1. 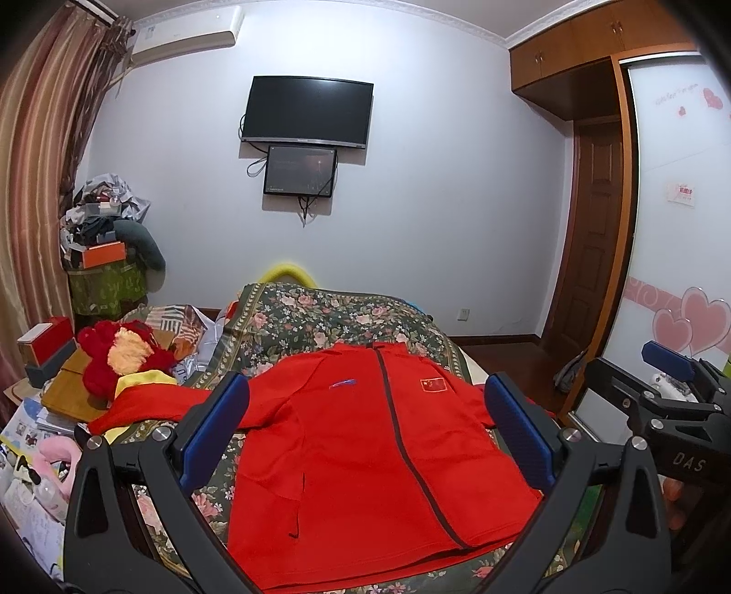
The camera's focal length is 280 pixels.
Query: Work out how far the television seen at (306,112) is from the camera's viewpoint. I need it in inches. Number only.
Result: 51.6
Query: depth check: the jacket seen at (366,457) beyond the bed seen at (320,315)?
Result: No.
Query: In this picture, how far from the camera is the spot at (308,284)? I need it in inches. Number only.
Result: 66.1
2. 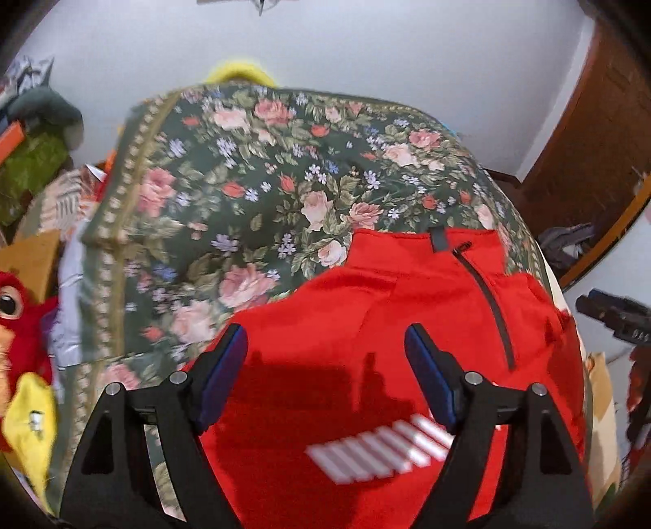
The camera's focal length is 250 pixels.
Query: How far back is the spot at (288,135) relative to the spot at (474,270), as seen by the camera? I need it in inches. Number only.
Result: 3.1
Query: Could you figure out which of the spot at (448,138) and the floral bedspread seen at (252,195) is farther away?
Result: spot at (448,138)
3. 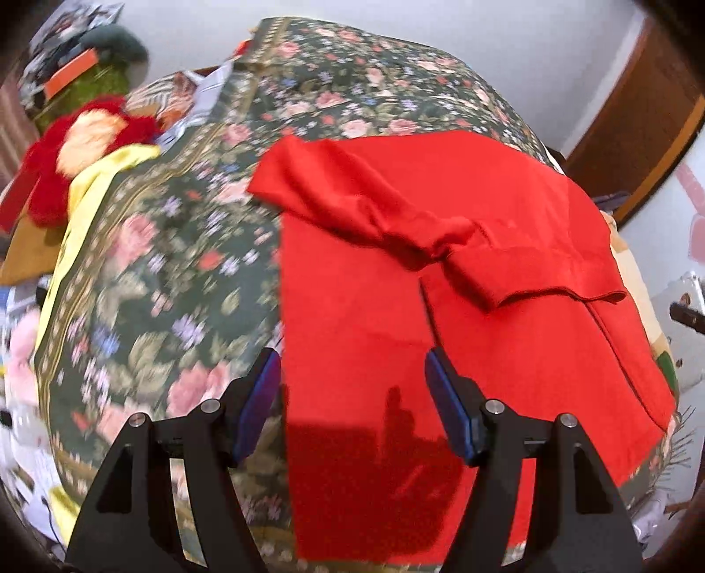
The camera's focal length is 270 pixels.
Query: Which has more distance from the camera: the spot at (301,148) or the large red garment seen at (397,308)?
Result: spot at (301,148)
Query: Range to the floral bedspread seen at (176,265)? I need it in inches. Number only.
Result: 7.7
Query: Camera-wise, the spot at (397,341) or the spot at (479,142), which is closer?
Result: spot at (397,341)
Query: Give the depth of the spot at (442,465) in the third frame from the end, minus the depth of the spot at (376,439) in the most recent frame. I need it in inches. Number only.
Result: 9.1
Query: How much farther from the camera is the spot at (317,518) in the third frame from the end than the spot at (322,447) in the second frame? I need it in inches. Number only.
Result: 4.8
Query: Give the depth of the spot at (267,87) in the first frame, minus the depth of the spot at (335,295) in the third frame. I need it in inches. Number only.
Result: 39.6
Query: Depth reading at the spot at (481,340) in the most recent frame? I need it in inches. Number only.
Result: 6.9
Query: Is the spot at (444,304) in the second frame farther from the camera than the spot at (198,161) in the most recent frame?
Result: No.
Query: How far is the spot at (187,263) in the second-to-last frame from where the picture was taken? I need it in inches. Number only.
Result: 8.9
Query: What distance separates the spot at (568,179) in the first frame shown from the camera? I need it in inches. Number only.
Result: 69.3
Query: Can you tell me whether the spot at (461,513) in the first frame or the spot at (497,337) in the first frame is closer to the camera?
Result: spot at (461,513) in the first frame
